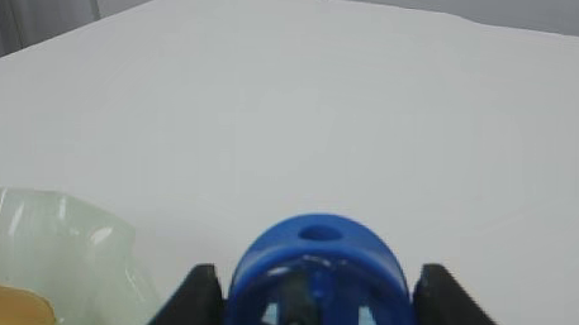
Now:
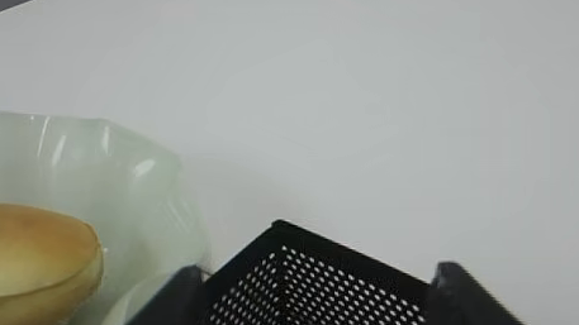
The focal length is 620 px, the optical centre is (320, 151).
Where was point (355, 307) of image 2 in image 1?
moved
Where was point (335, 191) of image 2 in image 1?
hidden
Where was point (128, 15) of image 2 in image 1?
[86, 78]
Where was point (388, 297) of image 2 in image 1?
moved
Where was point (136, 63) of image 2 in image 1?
[93, 128]
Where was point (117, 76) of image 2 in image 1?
[74, 141]
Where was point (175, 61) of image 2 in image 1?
[132, 124]
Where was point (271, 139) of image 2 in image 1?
[226, 202]
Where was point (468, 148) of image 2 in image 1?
[412, 207]
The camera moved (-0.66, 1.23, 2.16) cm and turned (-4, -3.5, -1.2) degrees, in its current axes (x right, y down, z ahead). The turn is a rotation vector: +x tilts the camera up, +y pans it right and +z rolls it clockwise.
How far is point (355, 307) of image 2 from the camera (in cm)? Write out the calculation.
Same point in image 1: it moved, so can't triangulate
Estimated depth ≈ 17.5 cm
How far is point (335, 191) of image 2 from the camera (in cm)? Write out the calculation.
Same point in image 1: hidden, so can't triangulate
Estimated depth ≈ 37.4 cm
